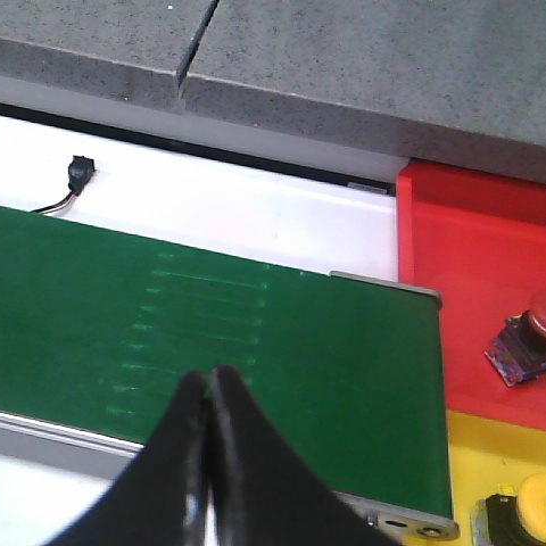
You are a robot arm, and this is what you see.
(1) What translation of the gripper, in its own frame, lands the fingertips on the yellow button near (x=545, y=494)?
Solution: Right 18.0cm, down 15.5cm, forward 14.4cm.
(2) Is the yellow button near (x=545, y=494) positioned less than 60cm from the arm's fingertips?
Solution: Yes.
